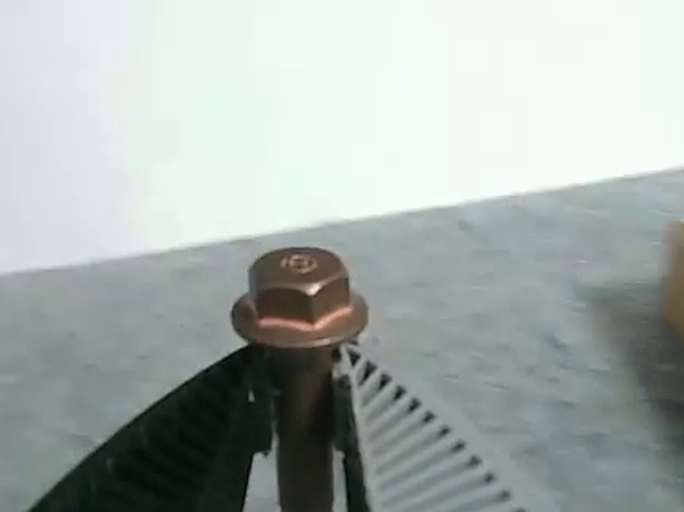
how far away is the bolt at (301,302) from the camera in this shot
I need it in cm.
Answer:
11.1 cm.
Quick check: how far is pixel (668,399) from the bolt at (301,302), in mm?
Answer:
254 mm.
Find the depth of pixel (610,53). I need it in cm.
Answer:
46.1 cm.
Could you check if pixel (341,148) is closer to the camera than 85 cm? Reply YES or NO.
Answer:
YES.
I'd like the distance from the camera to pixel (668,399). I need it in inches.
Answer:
12.3 in.
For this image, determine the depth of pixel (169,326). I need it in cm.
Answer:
40.7 cm.
